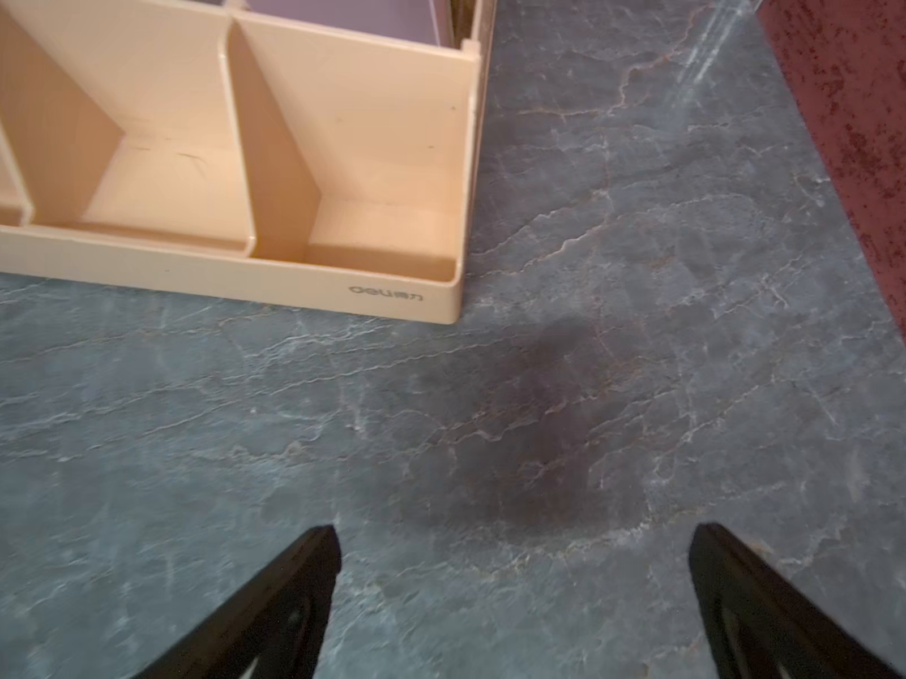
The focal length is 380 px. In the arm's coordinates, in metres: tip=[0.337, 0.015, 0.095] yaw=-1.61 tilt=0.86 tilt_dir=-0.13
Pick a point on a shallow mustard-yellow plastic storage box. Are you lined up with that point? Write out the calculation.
Shallow mustard-yellow plastic storage box: pixel (253, 203)
Going straight down, the gripper lands at: (490, 530)
Gap right in the image ≈ -0.098 m
Gap up in the image ≈ 0.109 m
Image right, in the arm's axes = (cos(yaw), sin(yaw)) = (cos(-1.61), sin(-1.61)) = (-0.039, -0.999)
Image up, in the arm's axes = (-sin(yaw), cos(yaw)) = (0.999, -0.039)
Move = gap right * image right + gap up * image up = -0.098 * (-0.039, -0.999) + 0.109 * (0.999, -0.039) = (0.113, 0.094) m
Target = tip + move = (0.337, 0.015) + (0.113, 0.094) = (0.450, 0.109) m
Distance to move = sqrt(0.113^2 + 0.094^2) = 0.147 m
Lined up (within 0.02 m)? 0.147 >= 0.02, so no
